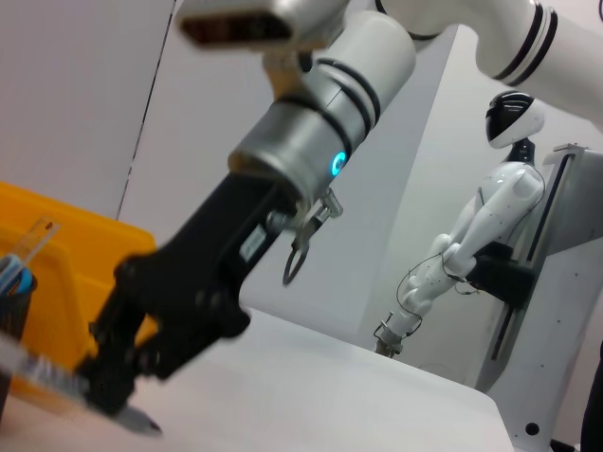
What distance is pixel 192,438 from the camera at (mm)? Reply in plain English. Roughly 441 millimetres from the viewpoint.
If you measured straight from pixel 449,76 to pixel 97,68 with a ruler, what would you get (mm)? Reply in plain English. ~2081 millimetres
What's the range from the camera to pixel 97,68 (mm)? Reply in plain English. About 729 millimetres from the camera.
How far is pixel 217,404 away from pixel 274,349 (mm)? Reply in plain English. ~187 millimetres
